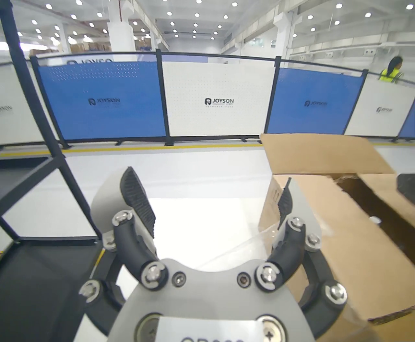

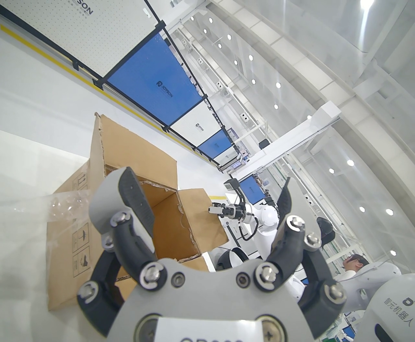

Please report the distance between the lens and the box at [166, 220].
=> 51 centimetres.
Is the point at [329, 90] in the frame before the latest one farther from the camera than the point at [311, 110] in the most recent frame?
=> No.
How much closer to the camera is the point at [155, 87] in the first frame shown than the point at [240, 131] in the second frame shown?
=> 717 centimetres.
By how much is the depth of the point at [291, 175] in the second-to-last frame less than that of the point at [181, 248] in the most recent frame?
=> 16 centimetres.
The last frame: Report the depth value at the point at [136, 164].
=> 41 centimetres.
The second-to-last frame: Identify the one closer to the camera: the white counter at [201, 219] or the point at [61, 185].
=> The white counter at [201, 219].
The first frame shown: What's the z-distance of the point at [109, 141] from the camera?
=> 213 centimetres.
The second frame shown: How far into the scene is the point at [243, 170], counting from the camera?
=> 797 centimetres.
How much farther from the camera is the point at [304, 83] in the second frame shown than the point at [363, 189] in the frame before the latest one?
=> 717 centimetres.
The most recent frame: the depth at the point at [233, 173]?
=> 811 centimetres.
